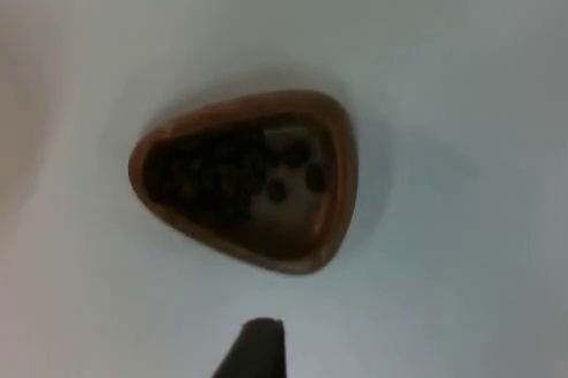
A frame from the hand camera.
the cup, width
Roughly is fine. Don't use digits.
Ten centimetres
